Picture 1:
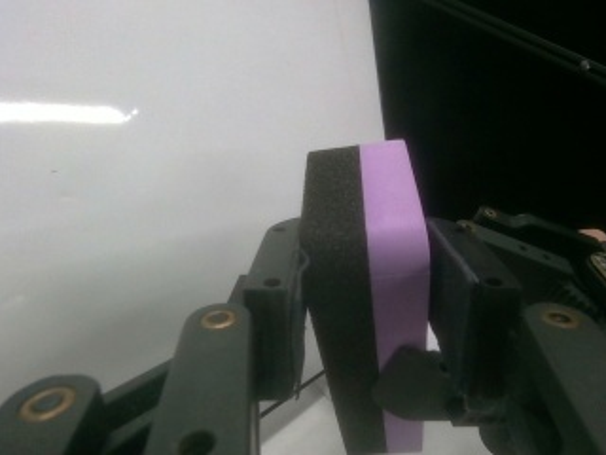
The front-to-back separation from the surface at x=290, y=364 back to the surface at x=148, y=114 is 4 inches.
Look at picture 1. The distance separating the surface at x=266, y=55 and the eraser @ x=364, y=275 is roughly 8 inches.
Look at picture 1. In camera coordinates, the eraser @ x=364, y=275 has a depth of 3 inches.
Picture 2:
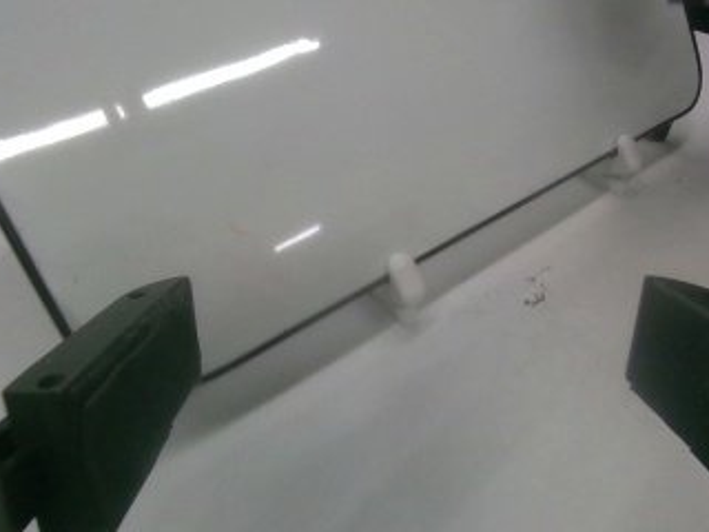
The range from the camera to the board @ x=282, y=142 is 7 inches.
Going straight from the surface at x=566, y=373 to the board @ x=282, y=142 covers 6 inches.
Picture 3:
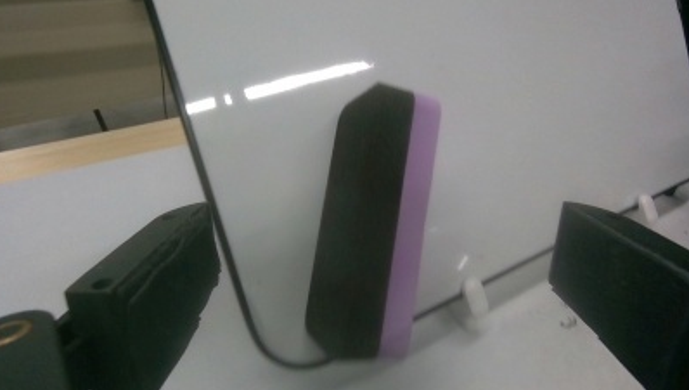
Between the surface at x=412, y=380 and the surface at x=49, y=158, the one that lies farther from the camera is the surface at x=49, y=158.
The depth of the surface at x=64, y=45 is 42 inches.
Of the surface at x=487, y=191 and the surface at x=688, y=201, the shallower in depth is the surface at x=487, y=191.
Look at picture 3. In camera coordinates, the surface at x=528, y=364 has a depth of 8 inches.
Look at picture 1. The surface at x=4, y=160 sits 6 inches from the camera.
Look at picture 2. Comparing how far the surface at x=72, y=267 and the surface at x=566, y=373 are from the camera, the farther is the surface at x=566, y=373.
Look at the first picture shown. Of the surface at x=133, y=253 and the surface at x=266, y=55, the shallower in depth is the surface at x=133, y=253.
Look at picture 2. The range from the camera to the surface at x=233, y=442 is 7 inches.
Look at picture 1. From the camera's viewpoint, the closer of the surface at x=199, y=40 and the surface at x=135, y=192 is the surface at x=135, y=192.
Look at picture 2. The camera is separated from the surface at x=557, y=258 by 10 inches.
